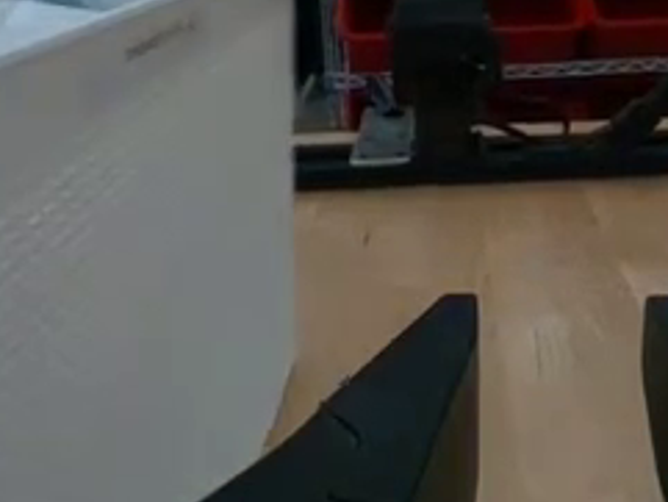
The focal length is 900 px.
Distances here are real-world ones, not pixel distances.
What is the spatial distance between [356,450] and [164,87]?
7.92 inches

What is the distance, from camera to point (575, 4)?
1.940 meters

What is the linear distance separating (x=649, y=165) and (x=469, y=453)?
0.694 m

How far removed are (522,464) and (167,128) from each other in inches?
8.98

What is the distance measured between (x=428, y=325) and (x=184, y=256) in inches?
8.06

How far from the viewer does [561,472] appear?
1.269 ft

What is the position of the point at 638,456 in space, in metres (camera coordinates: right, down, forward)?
(0.137, 0.092, 0.392)

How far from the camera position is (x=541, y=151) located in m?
0.741

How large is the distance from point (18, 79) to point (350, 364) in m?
0.336

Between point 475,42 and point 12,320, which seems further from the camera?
point 475,42

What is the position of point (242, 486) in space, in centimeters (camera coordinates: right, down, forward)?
(-0.6, 1.6, 6.7)

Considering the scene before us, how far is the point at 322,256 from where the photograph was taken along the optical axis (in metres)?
0.636

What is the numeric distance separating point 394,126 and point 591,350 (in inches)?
15.99

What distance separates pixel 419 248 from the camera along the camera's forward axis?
0.632m

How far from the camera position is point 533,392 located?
44.7 cm

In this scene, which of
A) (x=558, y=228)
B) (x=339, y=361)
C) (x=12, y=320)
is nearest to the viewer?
(x=12, y=320)

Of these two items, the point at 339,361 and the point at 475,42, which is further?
the point at 475,42

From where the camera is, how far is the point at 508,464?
39.8cm

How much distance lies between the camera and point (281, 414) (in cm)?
45.3

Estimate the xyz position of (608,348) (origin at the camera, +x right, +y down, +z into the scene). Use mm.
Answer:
(150, 54, 479)

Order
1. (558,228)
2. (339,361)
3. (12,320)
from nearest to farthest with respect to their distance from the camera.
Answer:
1. (12,320)
2. (339,361)
3. (558,228)

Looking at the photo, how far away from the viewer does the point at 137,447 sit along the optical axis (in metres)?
0.265
